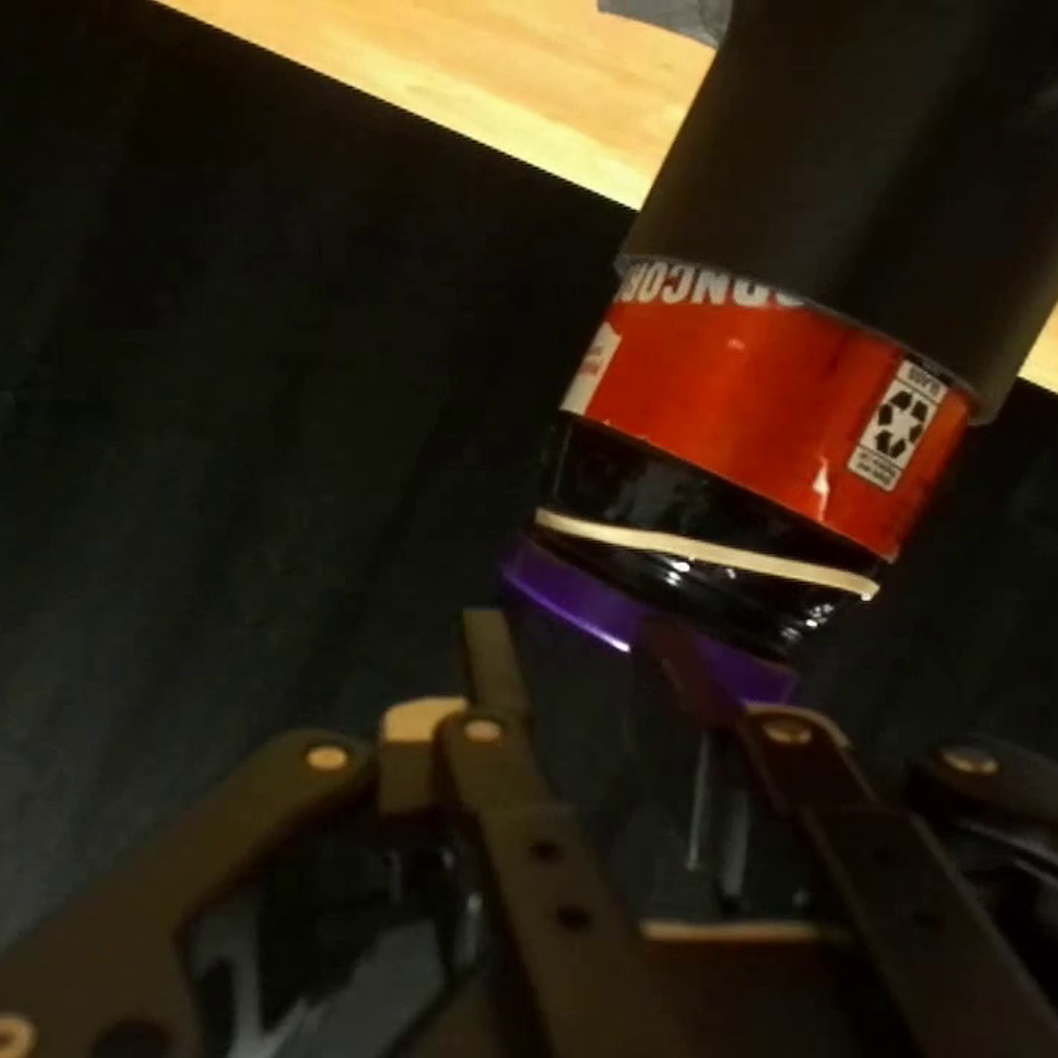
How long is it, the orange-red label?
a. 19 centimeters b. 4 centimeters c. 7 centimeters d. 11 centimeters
c
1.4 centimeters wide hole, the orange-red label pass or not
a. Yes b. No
b
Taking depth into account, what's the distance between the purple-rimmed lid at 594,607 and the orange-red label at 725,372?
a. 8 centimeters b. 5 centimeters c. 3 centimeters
b
